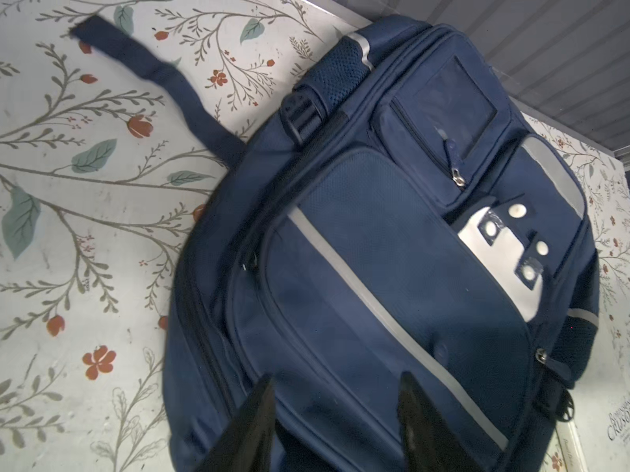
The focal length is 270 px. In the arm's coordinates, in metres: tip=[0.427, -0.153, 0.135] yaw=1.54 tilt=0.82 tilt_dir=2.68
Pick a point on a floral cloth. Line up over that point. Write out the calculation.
Floral cloth: at (89, 176)
Going straight down, the gripper lands at: (283, 358)
Gap right in the image ~ -0.123 m
Gap up in the image ~ 0.107 m
Image right, in the arm's axes = (cos(yaw), sin(yaw)) = (cos(1.54), sin(1.54)) = (0.031, 1.000)
Image up, in the arm's axes = (-sin(yaw), cos(yaw)) = (-1.000, 0.031)
Move = gap right * image right + gap up * image up = -0.123 * (0.031, 1.000) + 0.107 * (-1.000, 0.031) = (-0.111, -0.120) m
Goal = tip + move = (0.427, -0.153) + (-0.111, -0.120) = (0.316, -0.273) m
Distance to move = sqrt((-0.111)**2 + (-0.120)**2) = 0.163 m
Lined up before the move (within 0.02 m)? 0.163 >= 0.02, so no
